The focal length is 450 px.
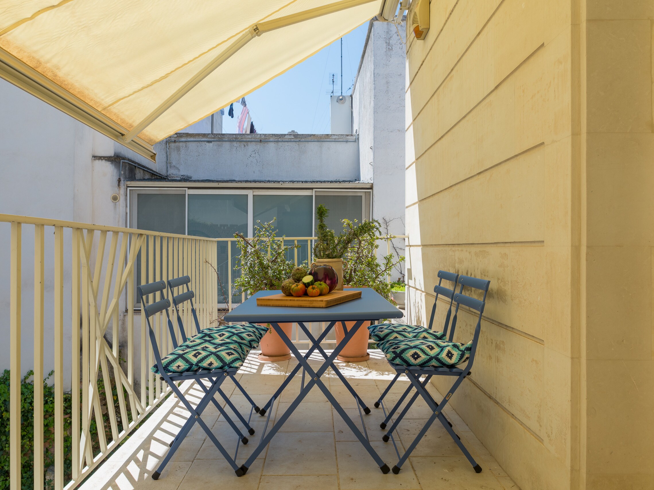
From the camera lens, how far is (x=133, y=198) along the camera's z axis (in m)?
7.56

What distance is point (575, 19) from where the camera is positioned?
155cm

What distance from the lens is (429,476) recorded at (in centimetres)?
202

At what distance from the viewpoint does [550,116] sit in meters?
1.68

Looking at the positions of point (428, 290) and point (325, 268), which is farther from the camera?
point (428, 290)

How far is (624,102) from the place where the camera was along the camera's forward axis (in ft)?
5.07

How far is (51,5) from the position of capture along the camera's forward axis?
5.75ft

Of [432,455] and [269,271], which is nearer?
[432,455]

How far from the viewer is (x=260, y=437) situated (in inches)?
95.7

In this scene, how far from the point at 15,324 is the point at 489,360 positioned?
6.74ft

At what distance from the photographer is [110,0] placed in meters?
1.97

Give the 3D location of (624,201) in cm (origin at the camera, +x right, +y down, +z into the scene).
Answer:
(100, -14, 155)

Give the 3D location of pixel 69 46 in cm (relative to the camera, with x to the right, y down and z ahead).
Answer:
(-115, -89, 200)

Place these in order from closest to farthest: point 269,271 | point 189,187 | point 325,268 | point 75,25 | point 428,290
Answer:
point 75,25, point 325,268, point 428,290, point 269,271, point 189,187

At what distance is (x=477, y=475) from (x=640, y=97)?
165 cm

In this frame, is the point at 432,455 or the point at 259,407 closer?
the point at 432,455

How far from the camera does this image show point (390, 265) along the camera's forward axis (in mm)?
4421

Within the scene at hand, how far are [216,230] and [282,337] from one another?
5.82 meters

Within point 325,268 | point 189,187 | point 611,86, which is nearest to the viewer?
point 611,86

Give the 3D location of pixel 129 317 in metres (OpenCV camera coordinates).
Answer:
(-0.96, 0.35, 2.18)

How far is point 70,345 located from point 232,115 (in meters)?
8.78

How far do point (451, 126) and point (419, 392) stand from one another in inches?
64.3

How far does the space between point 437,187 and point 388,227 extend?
460cm
